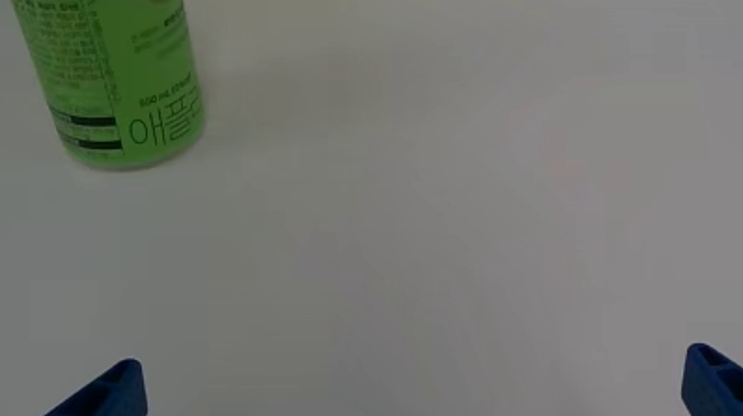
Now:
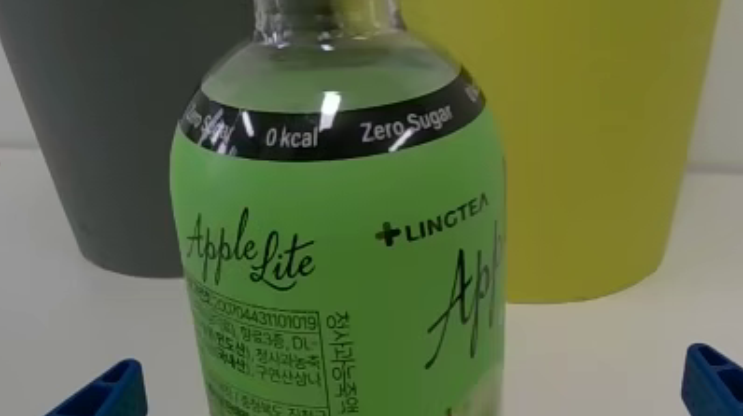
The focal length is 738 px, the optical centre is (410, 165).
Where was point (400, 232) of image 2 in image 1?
out of view
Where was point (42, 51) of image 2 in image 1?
out of view
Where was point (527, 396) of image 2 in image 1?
[237, 8]
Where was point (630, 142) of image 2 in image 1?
out of view
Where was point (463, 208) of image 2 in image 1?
out of view
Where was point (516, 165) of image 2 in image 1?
out of view
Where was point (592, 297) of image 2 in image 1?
out of view
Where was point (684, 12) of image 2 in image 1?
out of view
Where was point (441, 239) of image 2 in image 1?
out of view
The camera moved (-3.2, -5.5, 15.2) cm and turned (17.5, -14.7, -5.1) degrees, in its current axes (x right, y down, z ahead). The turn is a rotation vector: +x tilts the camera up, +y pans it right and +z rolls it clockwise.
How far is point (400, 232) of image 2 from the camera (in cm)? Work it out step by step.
In image 1: out of view, so can't triangulate
Estimated depth ≈ 11.3 cm
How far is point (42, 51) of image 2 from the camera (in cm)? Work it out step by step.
In image 1: out of view, so can't triangulate
Estimated depth ≈ 34.6 cm
